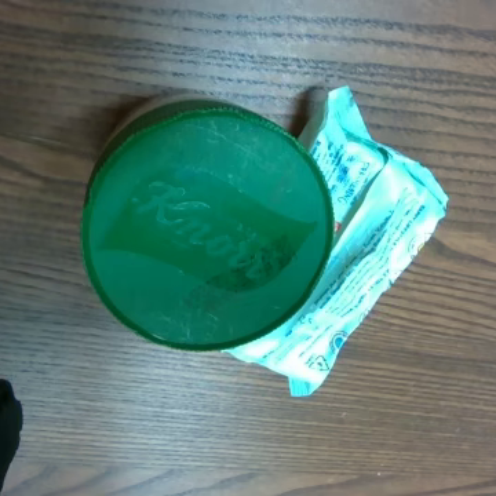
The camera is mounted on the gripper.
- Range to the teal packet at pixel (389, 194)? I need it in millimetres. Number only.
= 176
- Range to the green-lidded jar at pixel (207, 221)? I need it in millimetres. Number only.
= 113
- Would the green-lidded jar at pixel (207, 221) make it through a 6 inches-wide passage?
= Yes.
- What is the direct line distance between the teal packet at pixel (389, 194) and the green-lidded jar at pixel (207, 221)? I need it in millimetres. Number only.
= 93
